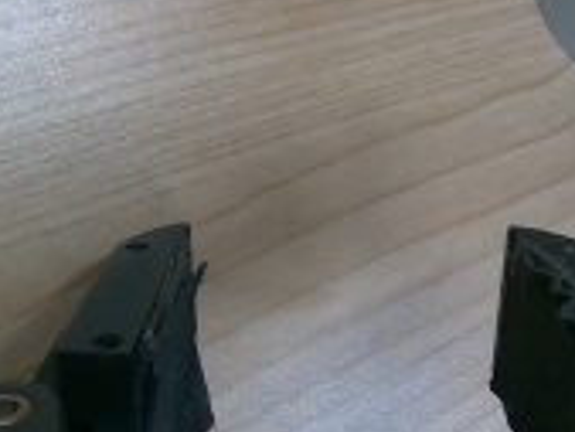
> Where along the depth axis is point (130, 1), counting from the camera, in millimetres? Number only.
106
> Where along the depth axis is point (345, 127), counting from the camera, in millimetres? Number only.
122
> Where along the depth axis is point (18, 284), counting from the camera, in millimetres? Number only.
99
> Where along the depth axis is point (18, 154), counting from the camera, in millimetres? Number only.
99
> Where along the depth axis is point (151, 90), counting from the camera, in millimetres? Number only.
108
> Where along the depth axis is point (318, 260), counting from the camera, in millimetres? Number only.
120
